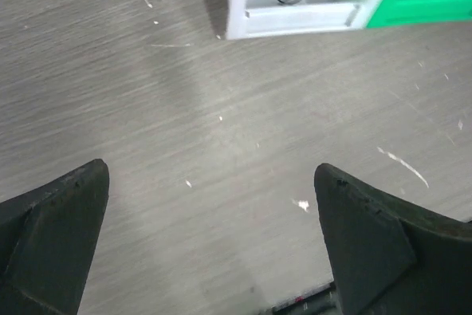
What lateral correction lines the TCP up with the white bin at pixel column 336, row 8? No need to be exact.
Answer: 4 in to the right
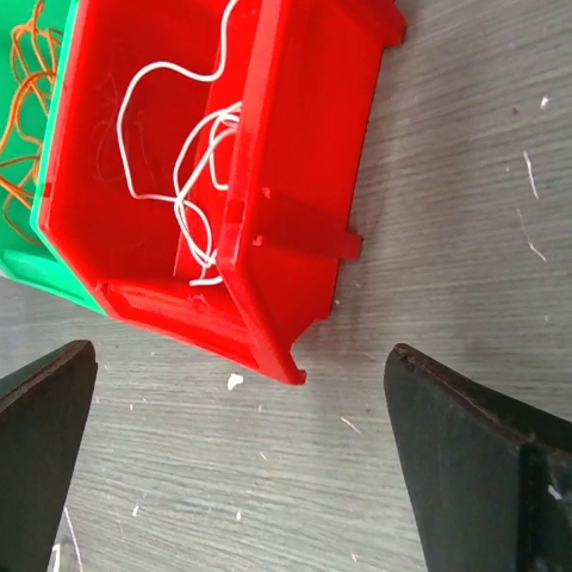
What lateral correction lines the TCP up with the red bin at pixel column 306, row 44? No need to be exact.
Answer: 1 in to the right
